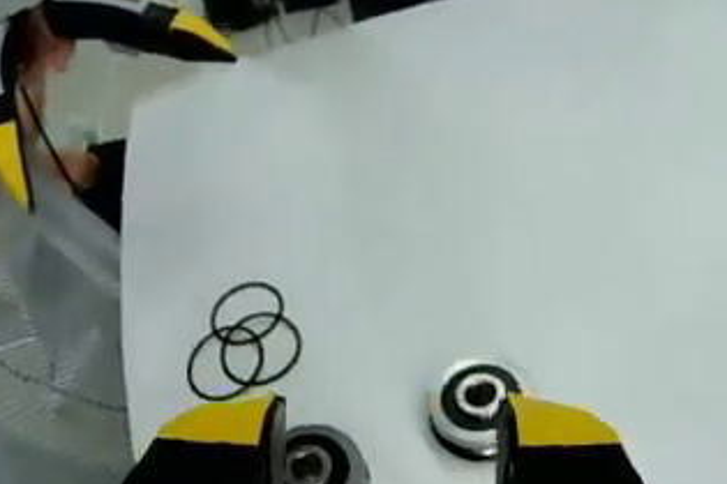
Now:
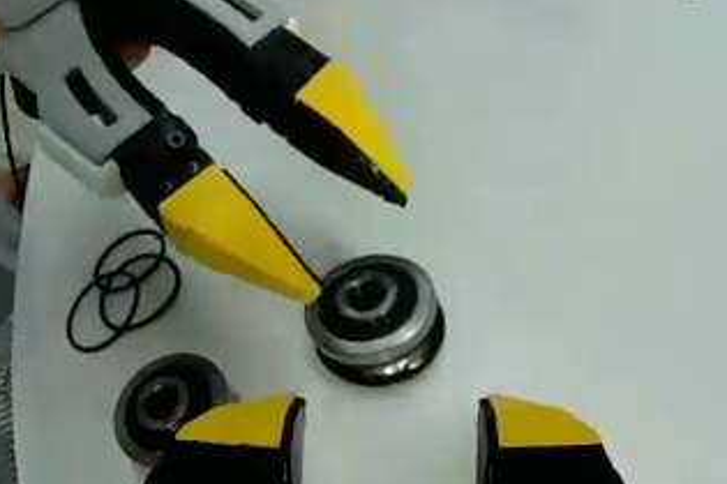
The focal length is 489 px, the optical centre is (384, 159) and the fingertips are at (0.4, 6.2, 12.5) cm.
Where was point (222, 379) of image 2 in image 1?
[357, 452]
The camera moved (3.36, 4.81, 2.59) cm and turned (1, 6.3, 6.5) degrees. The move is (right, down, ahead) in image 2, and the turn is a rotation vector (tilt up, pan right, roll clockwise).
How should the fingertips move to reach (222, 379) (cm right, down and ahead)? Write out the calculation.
In image 1: (357, 452)
Lens distortion: too large to triangulate
Depth: about 13.1 cm
Right of the camera: about -4.9 cm
Down from the camera: about 6.6 cm
From the fingertips = (right, down, depth) - fingertips = (-4.9, 6.6, 13.1) - (0.4, 6.2, 12.5) = (-5.3, 0.4, 0.6) cm
Between the fingers? no
